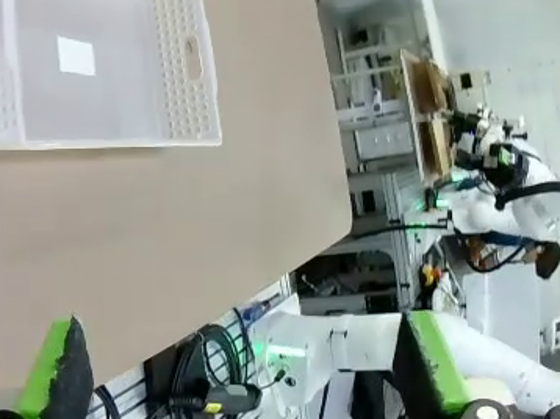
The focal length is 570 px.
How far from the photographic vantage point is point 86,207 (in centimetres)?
52.2

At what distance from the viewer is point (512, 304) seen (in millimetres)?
2472

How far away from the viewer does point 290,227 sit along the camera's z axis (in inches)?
37.12

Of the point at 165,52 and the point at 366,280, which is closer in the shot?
the point at 165,52

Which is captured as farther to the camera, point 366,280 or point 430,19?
point 430,19

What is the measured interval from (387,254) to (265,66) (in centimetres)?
190.0

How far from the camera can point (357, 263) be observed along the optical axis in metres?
2.741

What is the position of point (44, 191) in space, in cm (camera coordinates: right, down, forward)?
(-20.9, -1.3, 47.5)

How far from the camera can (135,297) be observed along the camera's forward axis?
0.573 metres

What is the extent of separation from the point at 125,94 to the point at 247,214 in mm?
286

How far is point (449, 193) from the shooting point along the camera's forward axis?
2.535 m

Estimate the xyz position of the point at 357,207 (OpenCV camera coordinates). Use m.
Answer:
(0.380, -0.008, 2.762)

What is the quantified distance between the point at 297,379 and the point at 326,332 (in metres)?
0.114

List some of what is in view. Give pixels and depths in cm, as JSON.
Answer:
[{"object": "basket", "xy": [186, 60], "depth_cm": 63.3}]

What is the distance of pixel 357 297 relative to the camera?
266.0cm

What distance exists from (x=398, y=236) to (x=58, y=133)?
2153 mm

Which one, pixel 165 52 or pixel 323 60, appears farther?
pixel 323 60

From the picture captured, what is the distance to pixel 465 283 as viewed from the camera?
2560 mm
